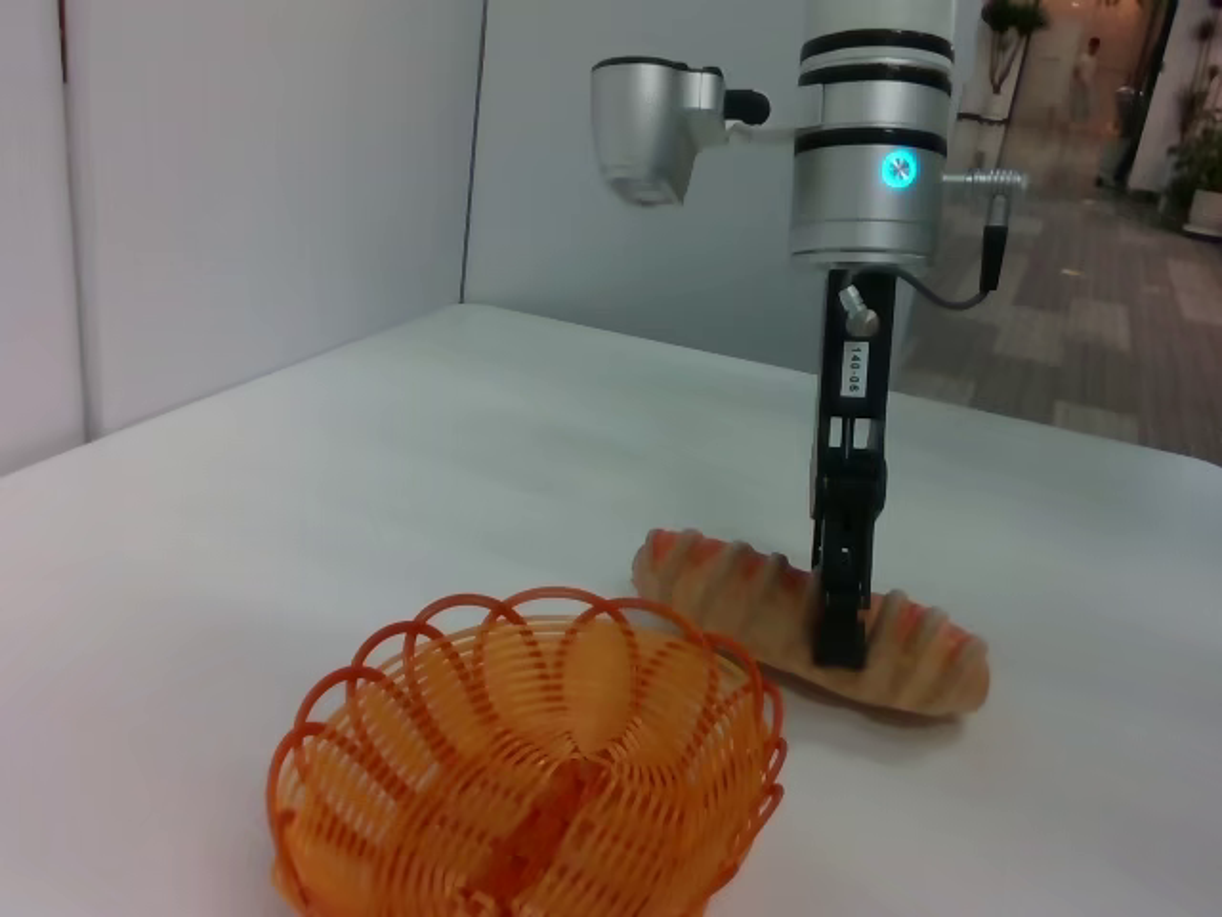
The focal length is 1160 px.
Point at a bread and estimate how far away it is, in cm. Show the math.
Location: (927, 667)
Edges: (633, 571), (988, 682)
Size in pixels = sqrt((988 - 633)**2 + (682 - 571)**2) = 372 px
Actual size ~ 13.4 cm
Distance = focal length * actual size / size in pixels = 1160 * 13.4 / 372 = 41.8 cm
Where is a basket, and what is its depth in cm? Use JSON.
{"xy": [554, 765], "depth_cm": 35.4}
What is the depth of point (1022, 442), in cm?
72.0
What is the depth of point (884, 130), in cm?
36.0
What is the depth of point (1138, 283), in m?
3.433
